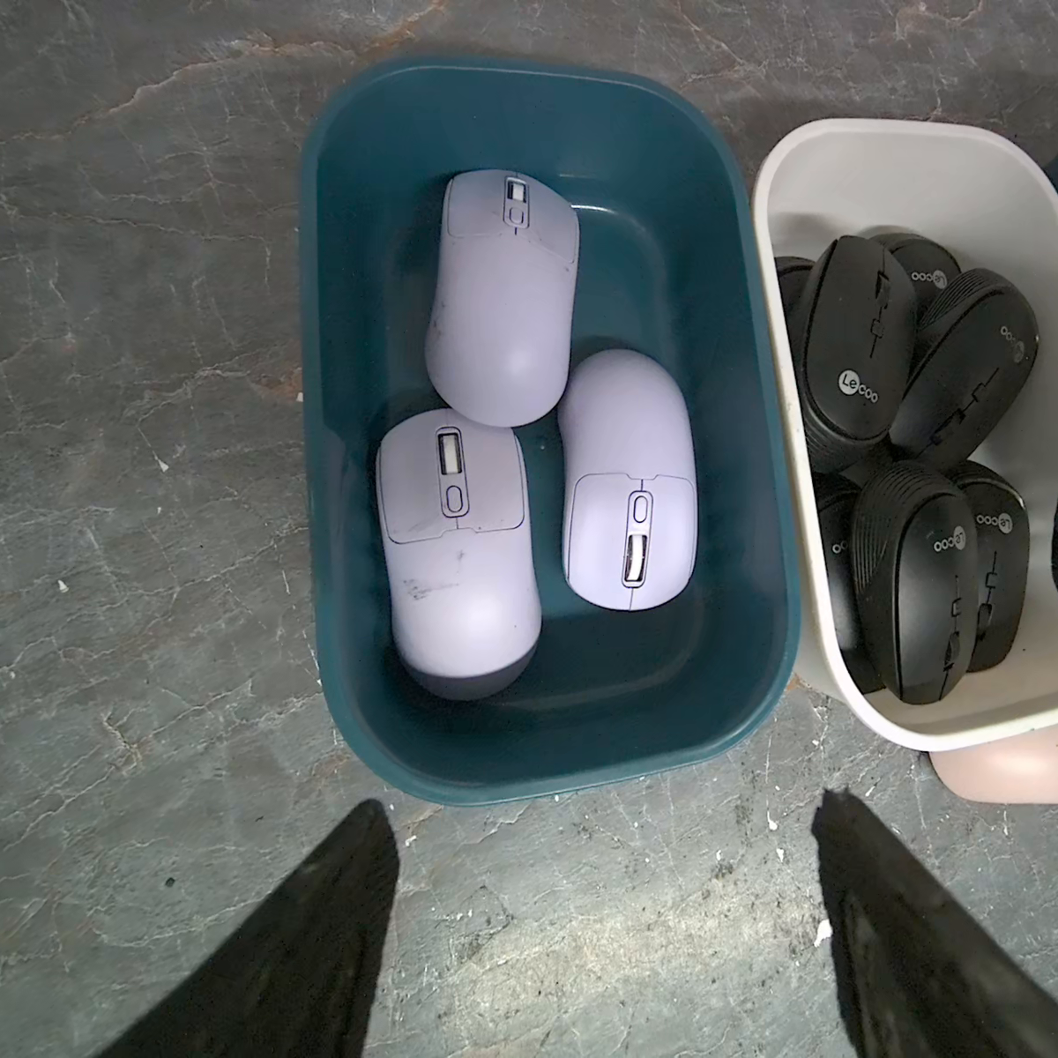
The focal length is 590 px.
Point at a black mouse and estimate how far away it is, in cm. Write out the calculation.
Location: (912, 519)
Endpoints: (912, 462), (916, 703)
Size in pixels = √((916 - 912)² + (703 - 462)²) = 241 px
True size ≈ 9.6 cm
Depth = focal length · true size / size in pixels = 590 · 9.6 / 241 = 23.5 cm
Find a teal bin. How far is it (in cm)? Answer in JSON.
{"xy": [642, 692], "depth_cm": 25.9}
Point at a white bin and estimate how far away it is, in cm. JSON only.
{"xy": [853, 178], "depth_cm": 28.2}
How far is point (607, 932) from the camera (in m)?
0.250
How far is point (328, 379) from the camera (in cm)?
19.9
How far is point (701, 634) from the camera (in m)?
0.268
